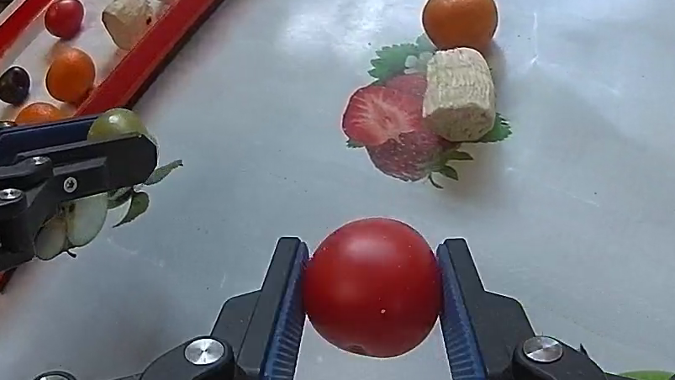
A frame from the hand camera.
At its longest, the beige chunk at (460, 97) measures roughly 3.9 centimetres.
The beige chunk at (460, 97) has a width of 2.7 centimetres.
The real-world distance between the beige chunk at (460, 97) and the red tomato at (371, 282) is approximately 10.8 centimetres.
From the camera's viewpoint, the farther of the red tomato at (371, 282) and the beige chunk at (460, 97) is the beige chunk.
